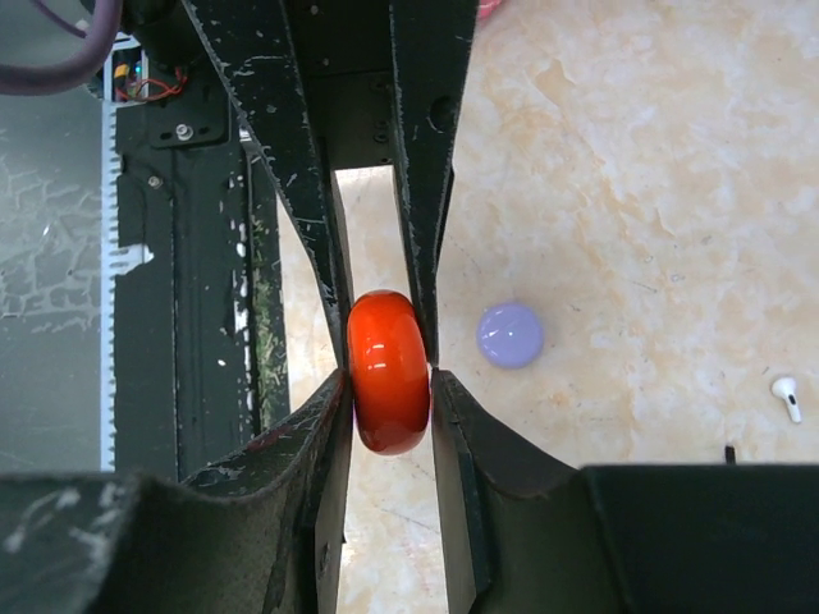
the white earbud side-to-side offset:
27.1 cm right
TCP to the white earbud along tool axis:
10.3 cm
